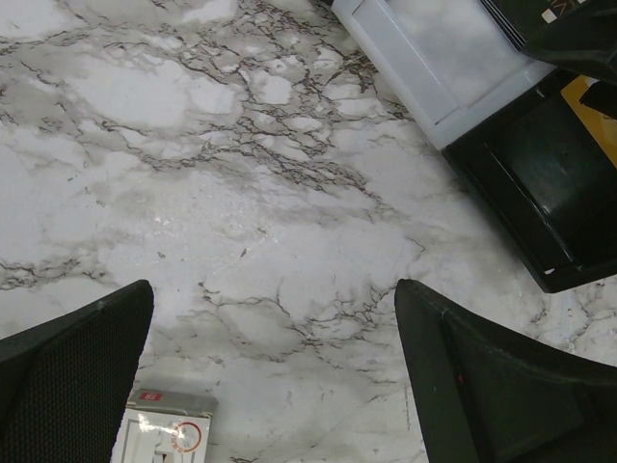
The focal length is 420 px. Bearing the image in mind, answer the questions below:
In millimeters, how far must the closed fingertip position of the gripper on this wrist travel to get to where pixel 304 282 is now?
143

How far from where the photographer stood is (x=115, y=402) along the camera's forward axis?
11.4cm

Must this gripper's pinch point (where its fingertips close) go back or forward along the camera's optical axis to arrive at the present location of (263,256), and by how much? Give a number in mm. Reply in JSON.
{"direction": "forward", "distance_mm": 140}

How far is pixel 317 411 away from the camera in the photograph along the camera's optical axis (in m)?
0.285

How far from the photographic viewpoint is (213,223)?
286 millimetres

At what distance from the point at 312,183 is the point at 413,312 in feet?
0.579

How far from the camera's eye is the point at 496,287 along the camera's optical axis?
306 millimetres

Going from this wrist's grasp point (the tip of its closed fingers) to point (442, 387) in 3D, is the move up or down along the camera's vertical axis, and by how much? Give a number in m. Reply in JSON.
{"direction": "down", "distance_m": 0.019}

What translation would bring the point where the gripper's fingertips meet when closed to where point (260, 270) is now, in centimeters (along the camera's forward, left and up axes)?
(13.9, 2.1, -0.7)

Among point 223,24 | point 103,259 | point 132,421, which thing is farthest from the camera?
point 223,24

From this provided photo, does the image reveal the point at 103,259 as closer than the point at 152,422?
No

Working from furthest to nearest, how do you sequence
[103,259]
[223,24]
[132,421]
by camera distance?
1. [223,24]
2. [103,259]
3. [132,421]

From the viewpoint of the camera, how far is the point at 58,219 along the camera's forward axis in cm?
27.4

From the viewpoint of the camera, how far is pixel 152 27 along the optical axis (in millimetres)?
290

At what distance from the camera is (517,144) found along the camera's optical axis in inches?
12.28

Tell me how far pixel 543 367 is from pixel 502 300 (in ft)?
0.840

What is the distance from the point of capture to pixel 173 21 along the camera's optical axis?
0.292 metres

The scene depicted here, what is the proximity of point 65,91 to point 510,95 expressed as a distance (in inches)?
11.28

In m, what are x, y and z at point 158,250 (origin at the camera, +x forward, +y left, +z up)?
(0.280, 0.102, -0.013)

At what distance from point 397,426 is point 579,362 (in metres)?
0.241

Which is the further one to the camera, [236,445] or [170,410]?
[236,445]

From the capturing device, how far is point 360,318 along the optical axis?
293mm

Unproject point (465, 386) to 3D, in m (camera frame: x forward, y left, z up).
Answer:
(0.094, -0.035, -0.035)

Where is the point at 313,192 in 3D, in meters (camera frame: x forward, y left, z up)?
(0.295, -0.003, 0.027)

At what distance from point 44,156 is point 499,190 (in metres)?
0.302

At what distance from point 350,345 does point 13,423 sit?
9.39 inches

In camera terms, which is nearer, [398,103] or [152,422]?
[152,422]
